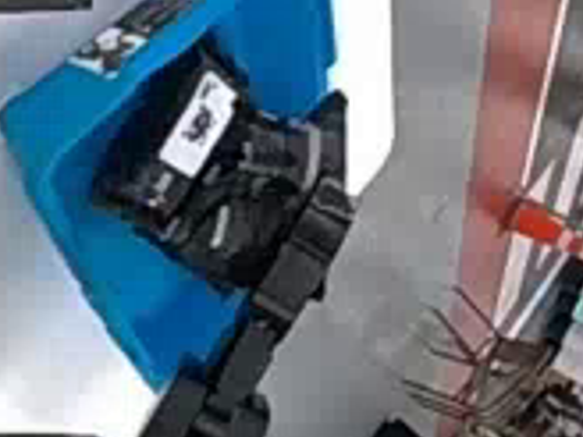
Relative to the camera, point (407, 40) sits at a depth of 268.3 centimetres.
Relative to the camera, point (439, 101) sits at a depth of 319.1 centimetres.
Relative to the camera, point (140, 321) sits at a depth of 63.0 centimetres.
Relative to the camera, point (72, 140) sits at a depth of 39.0 centimetres.
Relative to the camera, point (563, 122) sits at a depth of 521.4 centimetres.
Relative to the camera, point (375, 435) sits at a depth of 496.5 centimetres.
